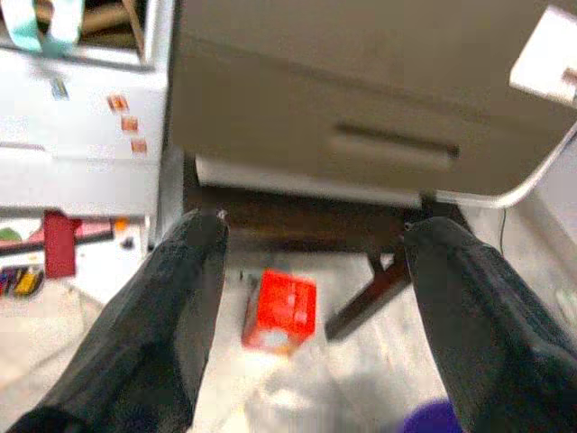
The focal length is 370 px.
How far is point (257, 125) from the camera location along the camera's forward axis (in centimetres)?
26.8

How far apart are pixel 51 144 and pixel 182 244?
514mm

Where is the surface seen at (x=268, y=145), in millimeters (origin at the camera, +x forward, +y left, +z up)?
(281, 16, 52)

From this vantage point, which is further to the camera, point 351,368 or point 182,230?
point 351,368

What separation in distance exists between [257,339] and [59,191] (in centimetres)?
43.2

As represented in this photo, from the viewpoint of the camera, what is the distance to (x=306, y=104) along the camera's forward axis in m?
0.265

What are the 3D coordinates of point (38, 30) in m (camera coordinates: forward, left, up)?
(0.361, 0.250, 0.183)

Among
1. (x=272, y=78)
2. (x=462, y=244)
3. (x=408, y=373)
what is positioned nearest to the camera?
(x=462, y=244)

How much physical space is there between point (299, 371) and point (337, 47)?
669mm

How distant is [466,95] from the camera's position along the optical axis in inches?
11.36

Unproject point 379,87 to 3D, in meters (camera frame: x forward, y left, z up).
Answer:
(0.269, -0.067, 0.093)

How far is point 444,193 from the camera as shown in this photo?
0.354 metres

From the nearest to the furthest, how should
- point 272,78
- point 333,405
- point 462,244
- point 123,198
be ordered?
point 462,244, point 272,78, point 123,198, point 333,405

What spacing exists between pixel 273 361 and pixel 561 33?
0.686 metres

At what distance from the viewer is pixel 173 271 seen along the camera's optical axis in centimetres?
6.7

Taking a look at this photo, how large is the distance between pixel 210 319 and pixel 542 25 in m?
0.321

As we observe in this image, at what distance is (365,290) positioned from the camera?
698mm

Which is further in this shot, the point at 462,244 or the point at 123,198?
the point at 123,198

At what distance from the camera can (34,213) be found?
0.659 metres

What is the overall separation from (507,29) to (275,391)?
0.683m

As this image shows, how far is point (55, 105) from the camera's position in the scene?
17.14 inches

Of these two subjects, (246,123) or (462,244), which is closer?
(462,244)

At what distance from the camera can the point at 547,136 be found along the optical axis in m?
0.339
